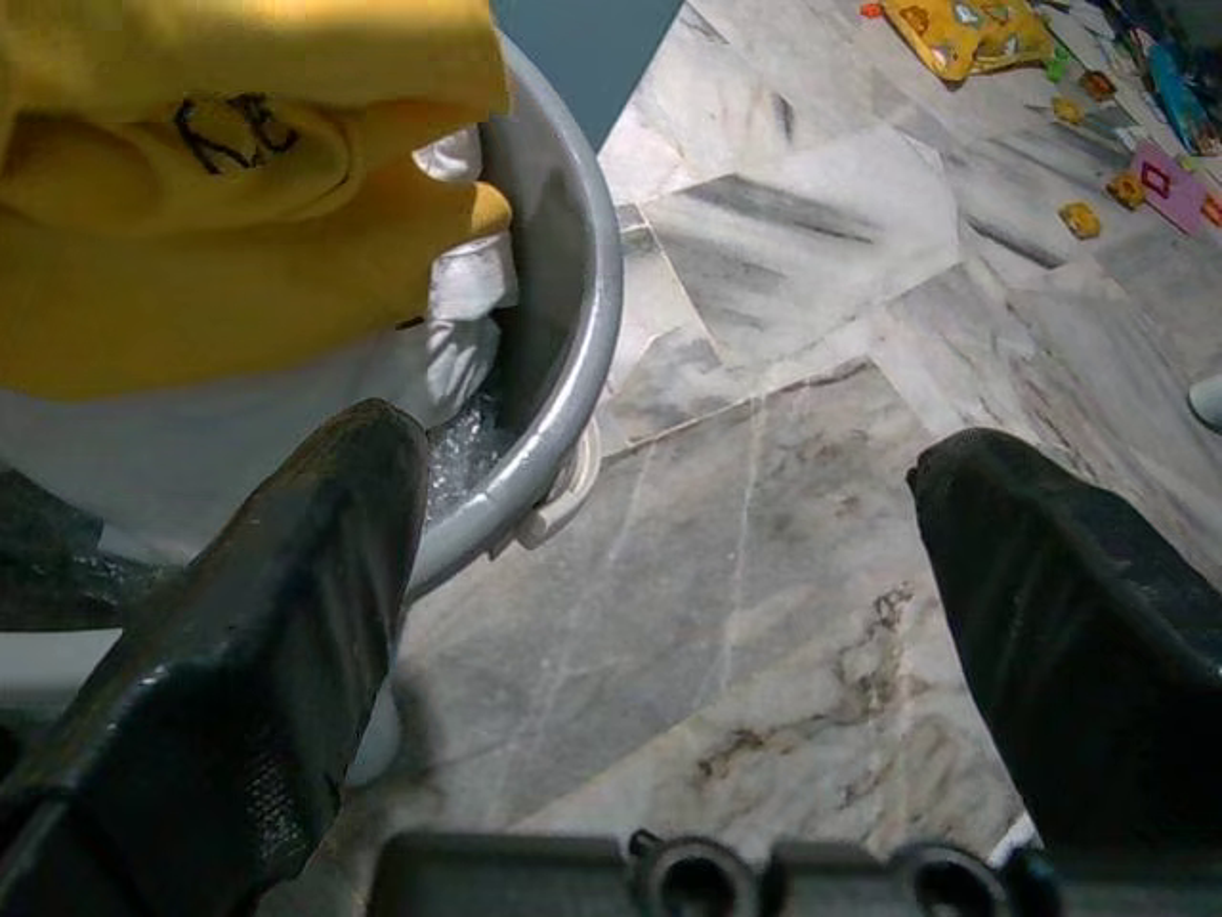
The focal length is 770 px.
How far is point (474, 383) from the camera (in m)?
0.370
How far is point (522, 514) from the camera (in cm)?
24.2
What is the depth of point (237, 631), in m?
0.060
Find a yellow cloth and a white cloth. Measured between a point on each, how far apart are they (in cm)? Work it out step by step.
Yellow cloth: pixel (218, 205), depth ≈ 19.0 cm
White cloth: pixel (163, 463), depth ≈ 26.2 cm
Difference across the image ≈ 8.5 cm
Depth difference = 26.2 − 19.0 = 7.2 cm
Total distance = √(difference across the image² + depth difference²) = √(8.5² + 7.2²) = 11.1 cm
